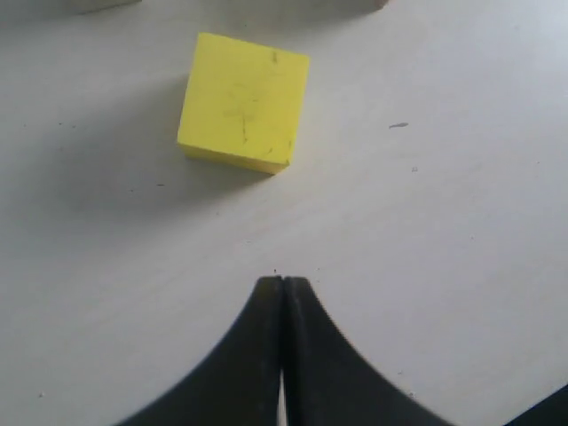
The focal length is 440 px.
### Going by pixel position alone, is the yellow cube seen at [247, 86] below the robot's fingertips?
No.

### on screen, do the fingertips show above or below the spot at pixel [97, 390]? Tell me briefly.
The fingertips appear above the spot at pixel [97, 390] in the photo.

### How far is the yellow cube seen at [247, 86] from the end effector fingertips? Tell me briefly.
Straight-line range from the fingertips to the yellow cube seen at [247, 86]: 0.144 meters.

